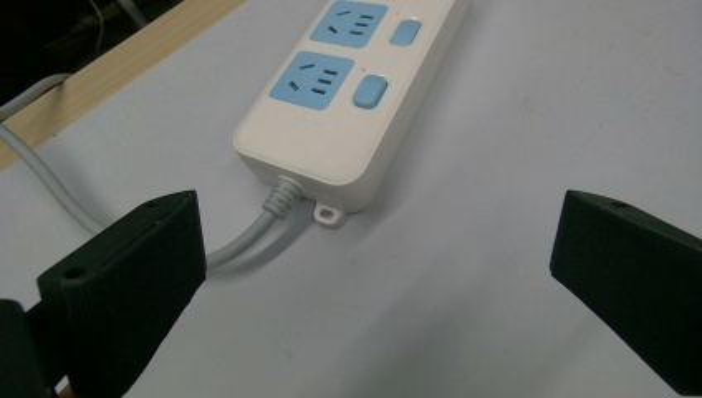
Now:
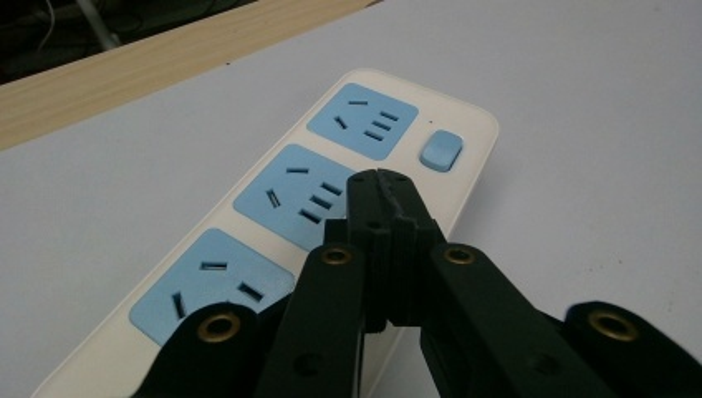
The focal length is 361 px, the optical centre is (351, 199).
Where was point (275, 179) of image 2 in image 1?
[331, 20]
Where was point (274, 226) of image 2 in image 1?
[336, 42]
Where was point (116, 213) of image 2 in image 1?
[234, 81]
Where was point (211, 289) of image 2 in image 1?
[309, 76]
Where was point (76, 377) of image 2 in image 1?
[253, 122]
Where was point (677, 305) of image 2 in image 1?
[616, 49]
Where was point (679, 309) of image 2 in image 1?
[617, 51]
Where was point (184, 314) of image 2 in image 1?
[298, 88]
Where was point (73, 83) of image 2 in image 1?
[171, 26]
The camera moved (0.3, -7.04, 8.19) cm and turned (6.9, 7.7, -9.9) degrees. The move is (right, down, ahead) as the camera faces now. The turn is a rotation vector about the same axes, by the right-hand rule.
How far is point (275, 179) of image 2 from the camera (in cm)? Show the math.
In image 1: (331, 20)
Lens distortion: small
Without the rotation = (331, 20) rotated by (-6.9, -7.7, 9.9) degrees = (311, 65)
Shift in y = 65 - 179 = -114 px
Pixels from centre = 65 - 199 = -134 px
Depth = (focal length * move down - pixels from centre * move ahead) / shift = (361 * (-7.04) - (-134) * 8.19) / (-114) = (-2541.44 - (-1097.46)) / (-114) = -1443.98 / (-114) = 12.7 cm
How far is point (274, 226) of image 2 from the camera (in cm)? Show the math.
In image 1: (336, 42)
Lens distortion: small
Without the rotation = (336, 42) rotated by (-6.9, -7.7, 9.9) degrees = (312, 86)
Shift in y = 86 - 226 = -140 px
Pixels from centre = 86 - 199 = -113 px
Depth = (focal length * move down - pixels from centre * move ahead) / shift = (361 * (-7.04) - (-113) * 8.19) / (-140) = (-2541.44 - (-925.47)) / (-140) = -1615.97 / (-140) = 11.5 cm
